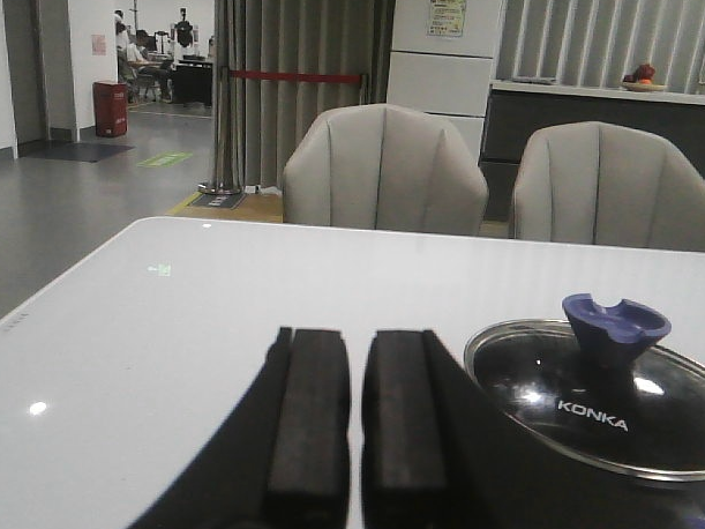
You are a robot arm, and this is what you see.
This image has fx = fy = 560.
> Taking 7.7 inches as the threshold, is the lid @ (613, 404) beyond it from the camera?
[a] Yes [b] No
a
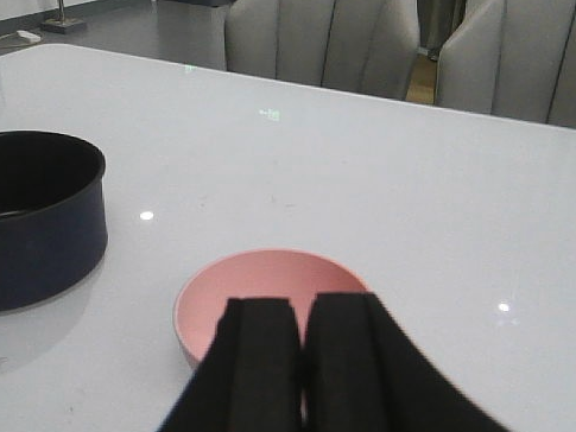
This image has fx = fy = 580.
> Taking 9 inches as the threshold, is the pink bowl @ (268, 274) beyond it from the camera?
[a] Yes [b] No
a
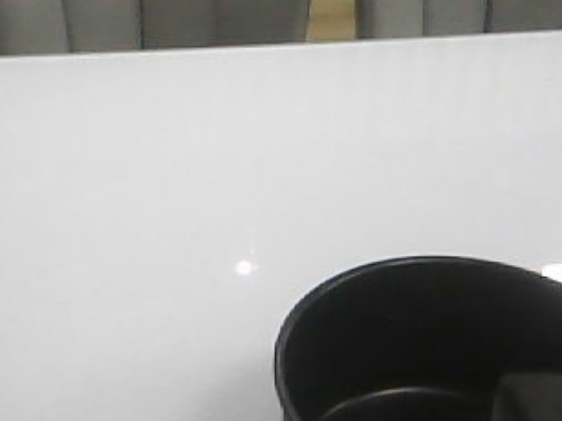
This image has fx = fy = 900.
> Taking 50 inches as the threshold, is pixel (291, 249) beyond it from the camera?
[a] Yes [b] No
b
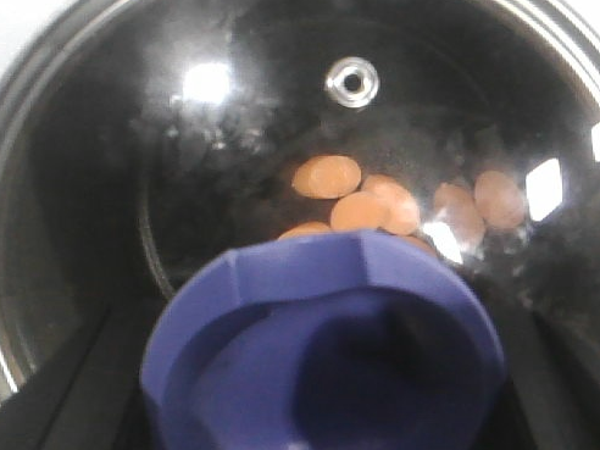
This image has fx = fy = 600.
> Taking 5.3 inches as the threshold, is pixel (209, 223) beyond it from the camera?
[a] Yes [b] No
a
